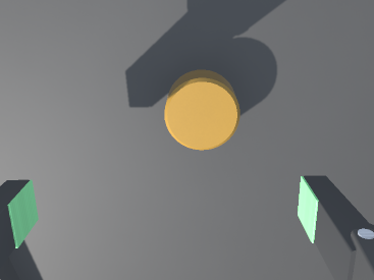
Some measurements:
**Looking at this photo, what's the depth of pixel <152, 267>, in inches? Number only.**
8.9

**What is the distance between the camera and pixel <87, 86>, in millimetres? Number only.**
187

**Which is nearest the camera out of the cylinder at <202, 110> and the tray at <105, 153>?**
cylinder

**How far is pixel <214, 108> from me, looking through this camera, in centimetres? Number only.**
16.9

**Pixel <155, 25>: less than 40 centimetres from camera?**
yes

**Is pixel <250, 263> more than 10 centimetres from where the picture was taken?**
yes

